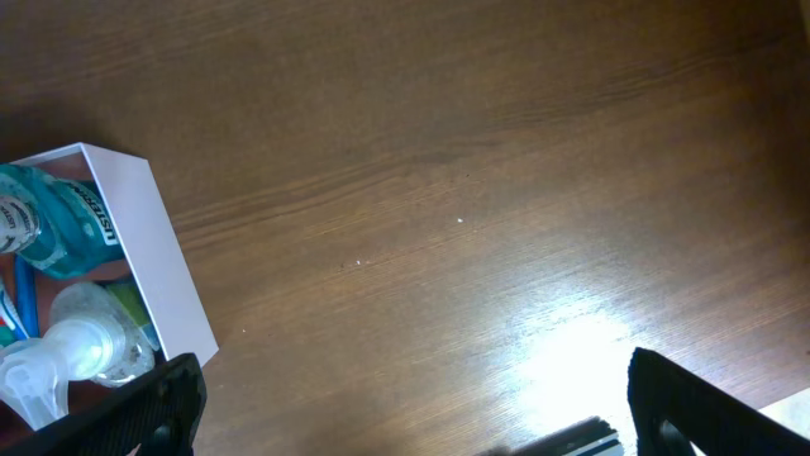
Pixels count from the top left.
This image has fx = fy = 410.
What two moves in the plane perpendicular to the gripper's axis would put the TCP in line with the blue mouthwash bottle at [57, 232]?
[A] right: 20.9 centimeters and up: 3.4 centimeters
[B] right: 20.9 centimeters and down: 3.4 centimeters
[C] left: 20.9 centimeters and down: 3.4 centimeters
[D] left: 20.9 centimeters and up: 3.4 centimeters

C

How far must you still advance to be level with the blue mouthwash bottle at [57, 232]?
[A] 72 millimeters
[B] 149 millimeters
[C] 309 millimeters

B

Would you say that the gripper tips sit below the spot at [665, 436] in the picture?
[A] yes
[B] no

B

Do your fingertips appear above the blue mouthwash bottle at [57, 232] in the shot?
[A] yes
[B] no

B

